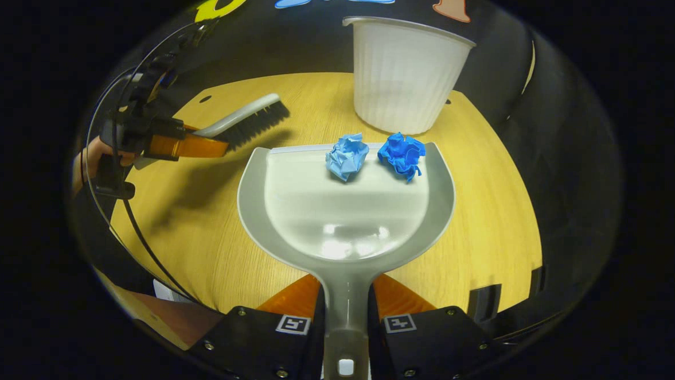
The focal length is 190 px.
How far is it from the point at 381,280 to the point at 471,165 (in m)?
0.27

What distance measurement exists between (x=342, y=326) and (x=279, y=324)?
0.04m

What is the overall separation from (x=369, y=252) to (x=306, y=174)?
4.48 inches

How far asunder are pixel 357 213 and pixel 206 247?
0.20 m

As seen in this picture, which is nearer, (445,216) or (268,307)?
(268,307)

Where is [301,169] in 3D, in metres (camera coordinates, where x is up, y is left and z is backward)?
(0.027, 0.040, -0.204)

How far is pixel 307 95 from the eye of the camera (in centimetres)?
36.7

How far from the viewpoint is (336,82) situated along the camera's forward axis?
0.41m

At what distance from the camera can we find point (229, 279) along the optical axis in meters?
0.17

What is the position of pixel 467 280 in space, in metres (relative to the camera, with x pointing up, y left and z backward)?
(-0.125, -0.154, -0.154)

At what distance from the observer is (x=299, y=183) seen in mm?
197

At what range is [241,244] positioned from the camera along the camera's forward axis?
19.0cm

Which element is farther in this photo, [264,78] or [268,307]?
[264,78]

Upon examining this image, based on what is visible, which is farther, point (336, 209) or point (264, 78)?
point (264, 78)

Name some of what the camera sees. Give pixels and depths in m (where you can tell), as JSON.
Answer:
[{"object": "white ribbed bin", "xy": [406, 74]}, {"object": "grey dustpan", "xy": [349, 220], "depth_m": 0.174}]

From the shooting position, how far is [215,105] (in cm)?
37.9

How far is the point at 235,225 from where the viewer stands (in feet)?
0.67

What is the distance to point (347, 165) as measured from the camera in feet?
0.59
